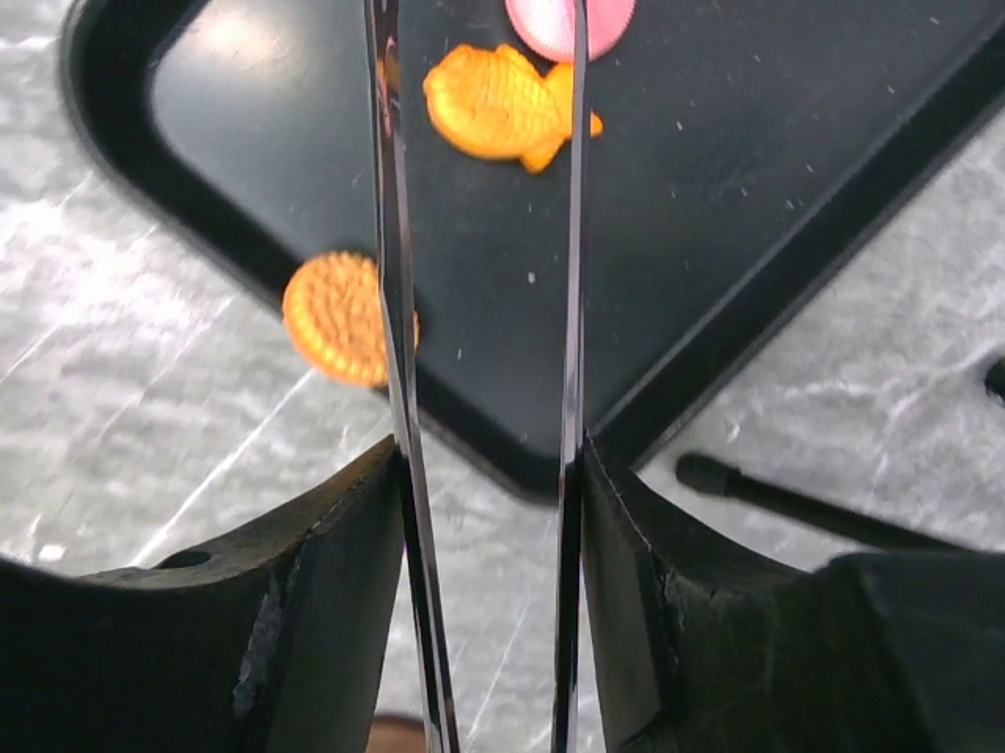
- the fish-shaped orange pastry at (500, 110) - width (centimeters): 5.2
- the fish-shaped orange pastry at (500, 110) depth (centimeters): 20.4
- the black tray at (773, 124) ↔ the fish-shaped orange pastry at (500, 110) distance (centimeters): 11.5
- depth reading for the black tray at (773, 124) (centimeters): 24.3
